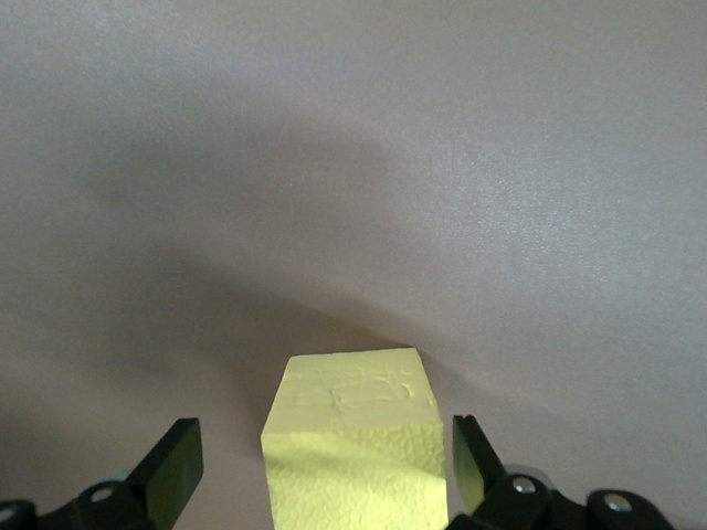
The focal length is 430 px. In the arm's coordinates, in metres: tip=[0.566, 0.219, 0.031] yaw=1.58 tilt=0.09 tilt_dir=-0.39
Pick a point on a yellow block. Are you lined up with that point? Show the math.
Yellow block: pixel (351, 438)
Going straight down, the gripper lands at: (327, 422)
Gap right in the picture ≈ 0.010 m
Gap up in the picture ≈ 0.010 m, ignoring height (the point only appears below the landing spot because of the viewpoint)
Picture right, in the arm's axes = (cos(yaw), sin(yaw)) = (cos(1.58), sin(1.58)) = (-0.009, 1.000)
Picture up, in the arm's axes = (-sin(yaw), cos(yaw)) = (-1.000, -0.009)
Move = gap right × picture right + gap up × picture up = 0.010 × (-0.009, 1.000) + 0.010 × (-1.000, -0.009) = (-0.010, 0.010) m
Goal = tip + move = (0.566, 0.219) + (-0.010, 0.010) = (0.556, 0.229) m
Length of the move = √((-0.010)² + 0.010²) = 0.014 m
Lined up (within 0.02 m)? 0.014 < 0.02, so yes
